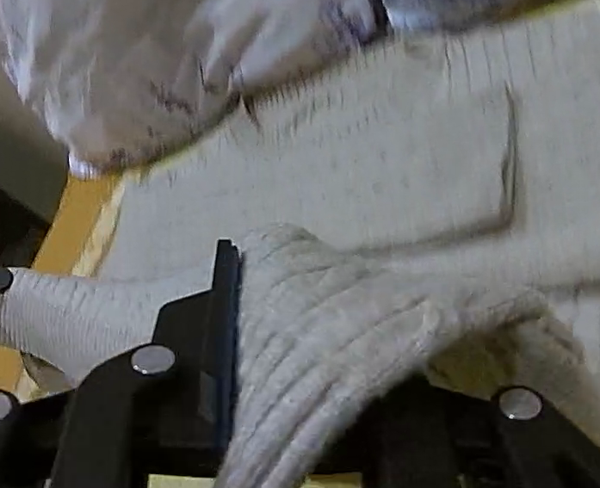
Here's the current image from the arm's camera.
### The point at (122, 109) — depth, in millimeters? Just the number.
502

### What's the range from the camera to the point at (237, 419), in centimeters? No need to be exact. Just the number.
8

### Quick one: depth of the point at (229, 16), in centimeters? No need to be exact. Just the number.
38

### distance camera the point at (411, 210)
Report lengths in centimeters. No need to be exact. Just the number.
28

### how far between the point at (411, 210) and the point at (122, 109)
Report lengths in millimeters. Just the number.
346

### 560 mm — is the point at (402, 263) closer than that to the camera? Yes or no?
yes

